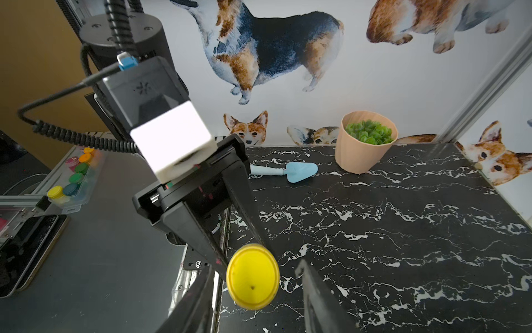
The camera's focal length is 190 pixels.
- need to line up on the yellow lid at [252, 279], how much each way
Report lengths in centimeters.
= left: 0.4, then down: 1.7
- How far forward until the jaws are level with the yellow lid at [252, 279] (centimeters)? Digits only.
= 1.0
